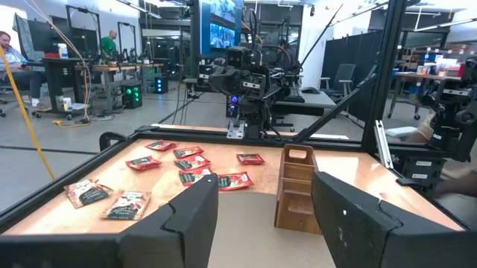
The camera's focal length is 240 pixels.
Taken left-right from the claw, the red tea sachet at 235,181 is located 22 mm left.
In the gripper frame, the vertical correction needed to align with the red tea sachet at 235,181 is 213 mm down.
The forward offset of the red tea sachet at 235,181 from the gripper's fingertips along the gripper's pointing direction is 358 mm.
